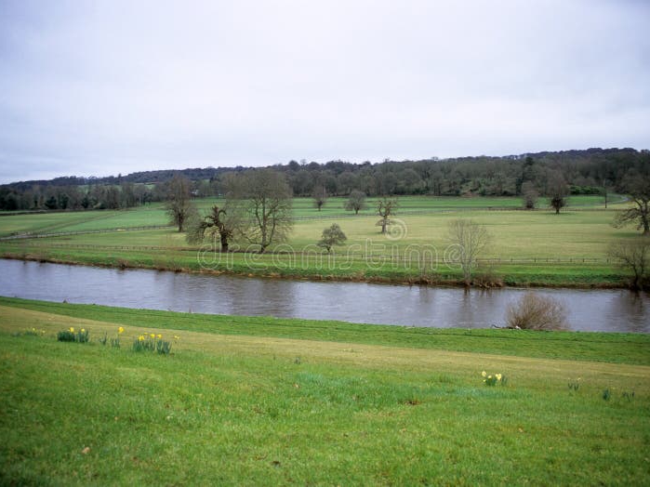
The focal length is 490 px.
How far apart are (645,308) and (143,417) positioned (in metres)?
38.8

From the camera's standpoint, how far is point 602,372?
16.7 metres

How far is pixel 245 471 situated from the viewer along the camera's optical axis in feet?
23.8

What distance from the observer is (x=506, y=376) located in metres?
14.6

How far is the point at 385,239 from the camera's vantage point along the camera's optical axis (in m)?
69.1

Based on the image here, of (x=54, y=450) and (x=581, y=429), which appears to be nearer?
(x=54, y=450)

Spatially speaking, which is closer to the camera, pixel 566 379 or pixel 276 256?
pixel 566 379

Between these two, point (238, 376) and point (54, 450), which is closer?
point (54, 450)

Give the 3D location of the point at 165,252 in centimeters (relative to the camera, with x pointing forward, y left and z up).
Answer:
(6043, 1945, -109)

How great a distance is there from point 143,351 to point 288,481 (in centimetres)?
716

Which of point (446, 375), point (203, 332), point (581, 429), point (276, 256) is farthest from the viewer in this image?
point (276, 256)

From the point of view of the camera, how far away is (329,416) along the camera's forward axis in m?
9.54

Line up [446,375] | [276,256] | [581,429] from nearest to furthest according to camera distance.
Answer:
1. [581,429]
2. [446,375]
3. [276,256]

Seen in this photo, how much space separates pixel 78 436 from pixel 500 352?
59.0 feet

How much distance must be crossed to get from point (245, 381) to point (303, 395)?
143cm

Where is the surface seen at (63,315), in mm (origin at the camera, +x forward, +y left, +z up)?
(27431, 14436, -3990)

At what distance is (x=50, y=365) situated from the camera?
10014 mm

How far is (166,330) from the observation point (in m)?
23.3

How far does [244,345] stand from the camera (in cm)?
1880

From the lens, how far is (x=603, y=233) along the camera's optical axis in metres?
69.7

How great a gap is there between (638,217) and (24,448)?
266 feet

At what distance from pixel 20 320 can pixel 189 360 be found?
37.3ft

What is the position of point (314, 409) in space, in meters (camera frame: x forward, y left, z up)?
(9.88, 0.20, -3.35)
